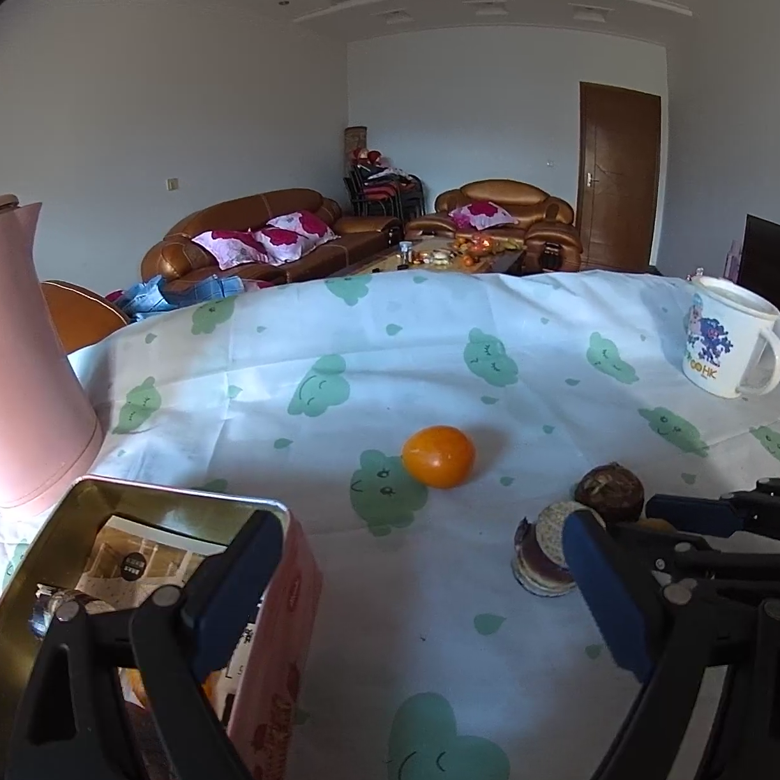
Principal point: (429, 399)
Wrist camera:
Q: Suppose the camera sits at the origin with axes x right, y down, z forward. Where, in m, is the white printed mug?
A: [0.272, -0.076, 0.255]
